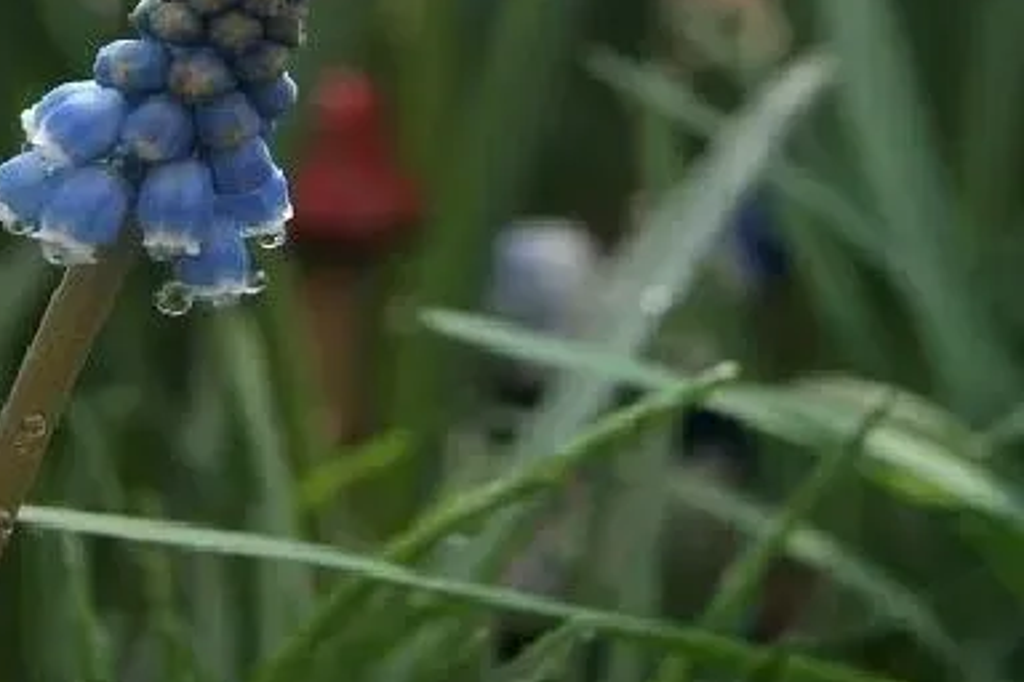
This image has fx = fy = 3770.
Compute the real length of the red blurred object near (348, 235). About 2.3 inches, I think.
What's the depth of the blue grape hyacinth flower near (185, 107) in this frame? Depth: 13.3 inches.
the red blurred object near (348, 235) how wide Approximately 0.7 inches.
